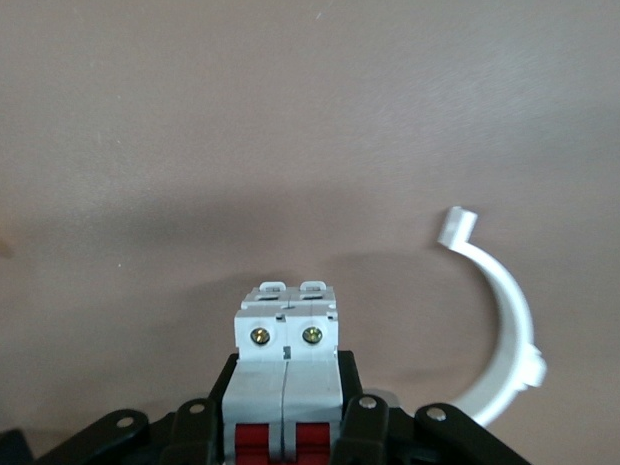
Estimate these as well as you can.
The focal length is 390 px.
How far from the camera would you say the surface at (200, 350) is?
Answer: Roughly 0.233 meters.
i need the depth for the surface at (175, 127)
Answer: Roughly 0.212 meters.
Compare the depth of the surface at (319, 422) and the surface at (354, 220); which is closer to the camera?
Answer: The surface at (319, 422).
